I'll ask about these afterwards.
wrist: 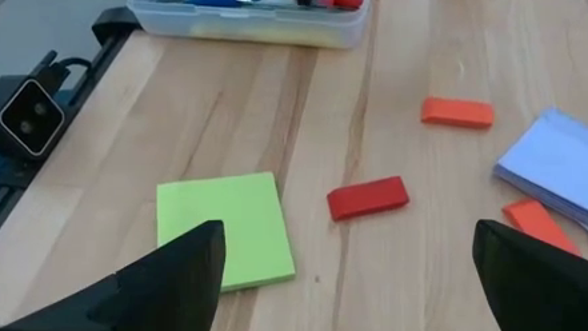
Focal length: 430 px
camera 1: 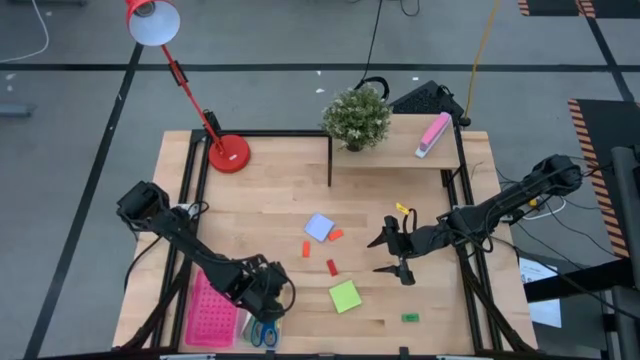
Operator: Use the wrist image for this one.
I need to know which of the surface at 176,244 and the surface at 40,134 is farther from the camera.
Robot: the surface at 40,134
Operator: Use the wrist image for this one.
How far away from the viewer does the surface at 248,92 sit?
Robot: 35.0 cm
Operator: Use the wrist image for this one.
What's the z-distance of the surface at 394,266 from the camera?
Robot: 25.1 cm
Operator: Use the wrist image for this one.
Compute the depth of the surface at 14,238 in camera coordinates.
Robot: 28.8 cm
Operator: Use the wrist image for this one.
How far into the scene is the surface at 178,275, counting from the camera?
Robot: 7.8 cm
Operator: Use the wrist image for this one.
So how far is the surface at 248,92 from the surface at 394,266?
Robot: 18.1 cm
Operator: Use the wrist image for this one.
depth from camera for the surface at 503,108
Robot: 31.5 cm
